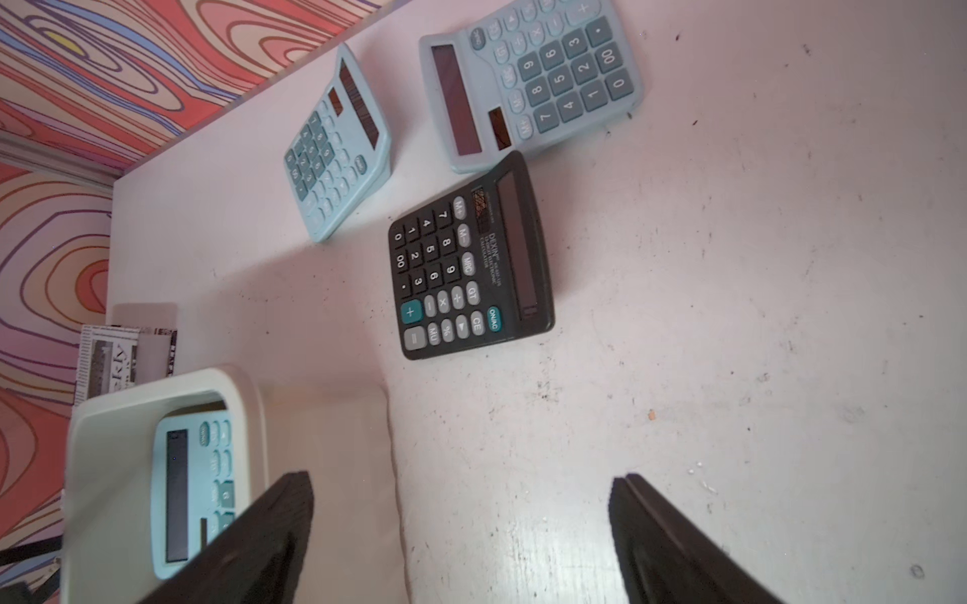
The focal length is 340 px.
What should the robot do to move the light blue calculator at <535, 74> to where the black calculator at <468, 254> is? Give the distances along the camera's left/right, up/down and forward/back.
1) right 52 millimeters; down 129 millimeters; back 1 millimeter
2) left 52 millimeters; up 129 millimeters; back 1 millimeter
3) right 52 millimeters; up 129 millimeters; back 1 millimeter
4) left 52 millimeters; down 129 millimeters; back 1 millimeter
4)

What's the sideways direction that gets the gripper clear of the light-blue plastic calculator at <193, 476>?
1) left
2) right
2)

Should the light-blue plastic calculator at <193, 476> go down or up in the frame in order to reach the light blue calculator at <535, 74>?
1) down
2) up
2)

